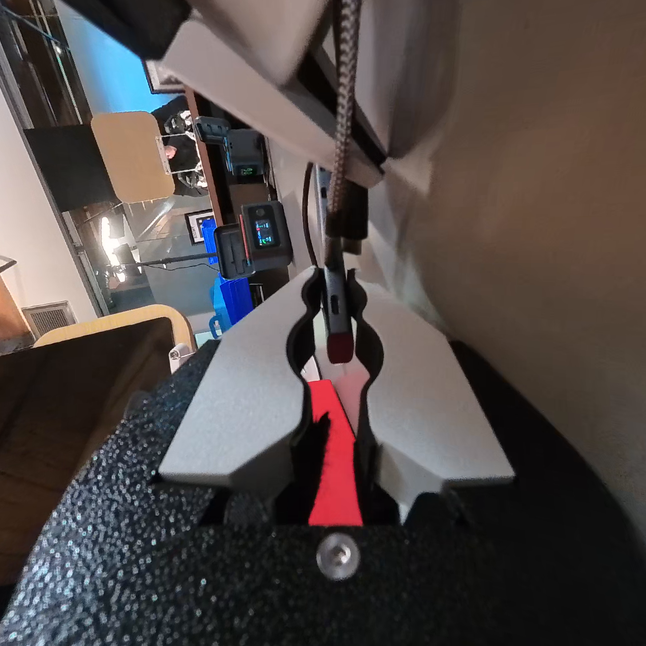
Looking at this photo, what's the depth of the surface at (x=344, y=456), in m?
0.26 metres
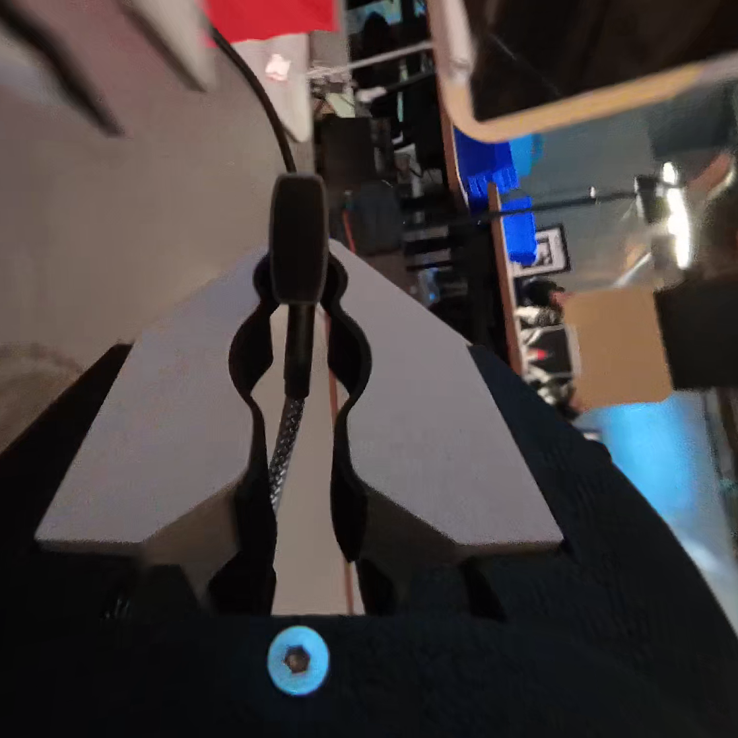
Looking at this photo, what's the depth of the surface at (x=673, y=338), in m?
1.59 metres
